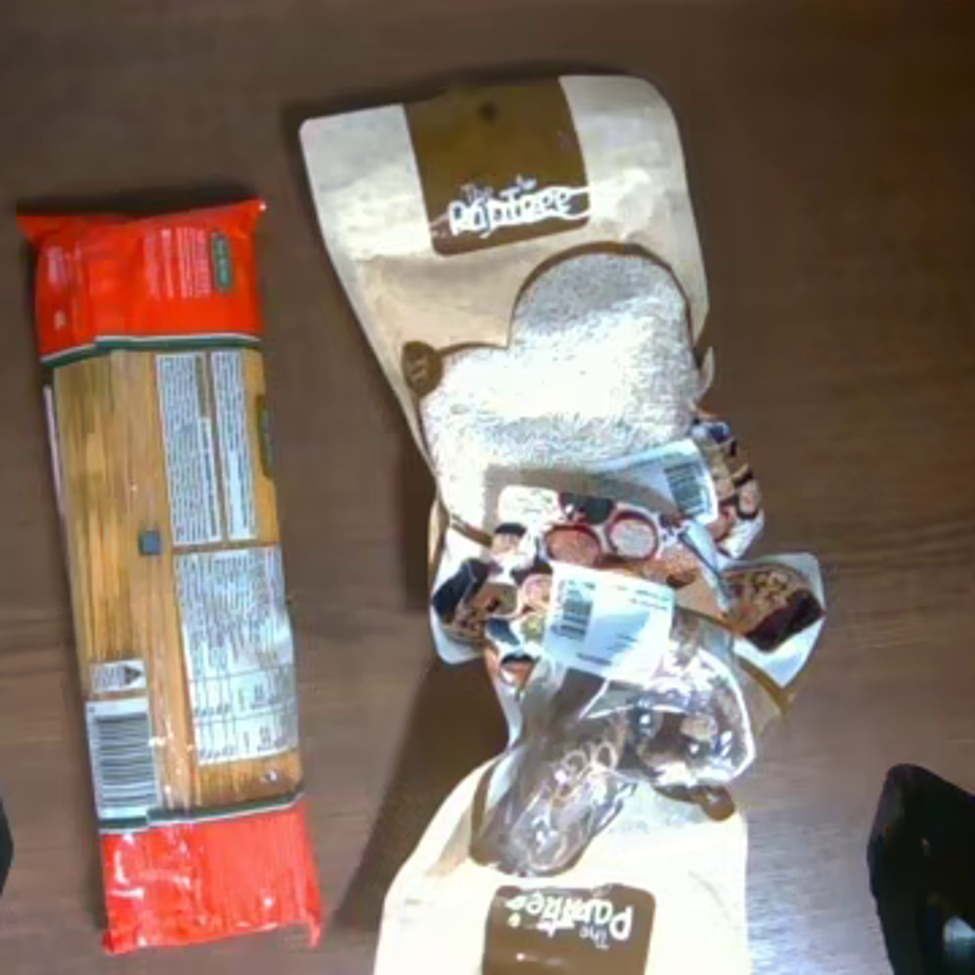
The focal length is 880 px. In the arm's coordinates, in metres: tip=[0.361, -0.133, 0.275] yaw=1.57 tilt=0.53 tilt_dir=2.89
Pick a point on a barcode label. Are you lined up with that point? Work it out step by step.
Barcode label: at (120, 754)
Going straight down, the gripper lands at: (350, 619)
Gap right in the picture ≈ -0.087 m
Gap up in the picture ≈ -0.048 m
Picture right, in the arm's axes = (cos(yaw), sin(yaw)) = (cos(1.57), sin(1.57)) = (0.001, 1.000)
Picture up, in the arm's axes = (-sin(yaw), cos(yaw)) = (-1.000, 0.001)
Move = gap right × picture right + gap up × picture up = -0.087 × (0.001, 1.000) + (-0.048) × (-1.000, 0.001) = (0.048, -0.087) m
New position = tip + move = (0.361, -0.133) + (0.048, -0.087) = (0.409, -0.220) m
Distance to move = √(0.048² + (-0.087)²) = 0.099 m
Lined up (within 0.02 m)? 0.099 ≥ 0.02, so no
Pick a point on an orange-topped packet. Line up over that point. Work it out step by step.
Orange-topped packet: at (144, 283)
Going straight down, the gripper lands at: (350, 619)
Gap right in the picture ≈ -0.083 m
Gap up in the picture ≈ 0.132 m
Picture right, in the arm's axes = (cos(yaw), sin(yaw)) = (cos(1.57), sin(1.57)) = (0.001, 1.000)
Picture up, in the arm's axes = (-sin(yaw), cos(yaw)) = (-1.000, 0.001)
Move = gap right × picture right + gap up × picture up = -0.083 × (0.001, 1.000) + 0.132 × (-1.000, 0.001) = (-0.132, -0.083) m
New position = tip + move = (0.361, -0.133) + (-0.132, -0.083) = (0.229, -0.216) m
Distance to move = √((-0.132)² + (-0.083)²) = 0.156 m
Already lined up (within 0.02 m)? 0.156 ≥ 0.02, so no
